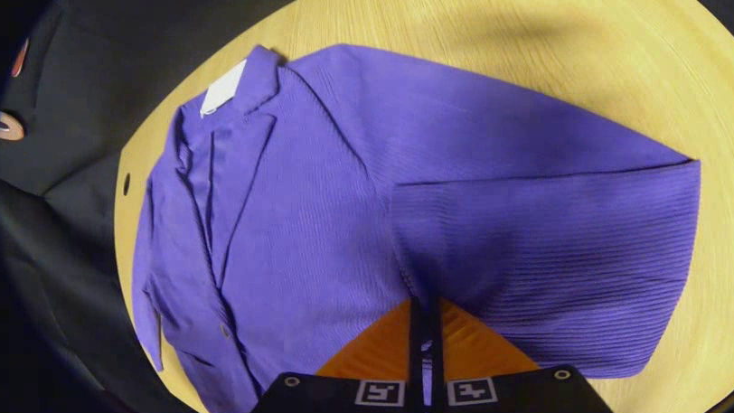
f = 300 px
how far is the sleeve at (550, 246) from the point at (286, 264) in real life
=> approximately 18.4 centimeters
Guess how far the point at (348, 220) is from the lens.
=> approximately 19.6 centimeters
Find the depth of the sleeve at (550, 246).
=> approximately 13.1 centimeters
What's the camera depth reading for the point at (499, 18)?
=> approximately 16.6 centimeters
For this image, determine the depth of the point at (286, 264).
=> approximately 21.9 centimeters
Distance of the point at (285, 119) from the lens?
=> approximately 23.9 centimeters
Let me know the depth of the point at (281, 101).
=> approximately 24.2 centimeters
